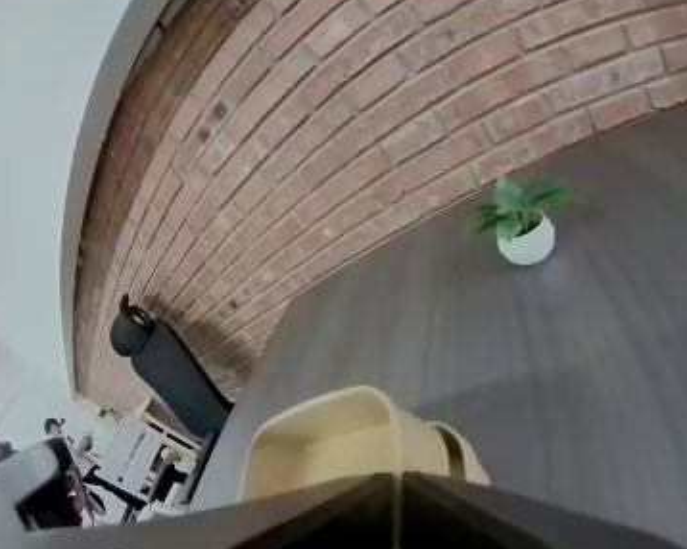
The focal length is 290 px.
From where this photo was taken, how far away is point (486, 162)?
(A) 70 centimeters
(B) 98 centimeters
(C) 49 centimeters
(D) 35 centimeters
C
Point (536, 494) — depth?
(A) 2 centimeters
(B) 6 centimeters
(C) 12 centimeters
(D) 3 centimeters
C
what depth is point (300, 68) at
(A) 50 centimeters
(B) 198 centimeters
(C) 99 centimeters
A
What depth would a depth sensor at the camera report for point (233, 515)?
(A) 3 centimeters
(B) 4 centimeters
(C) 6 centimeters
C
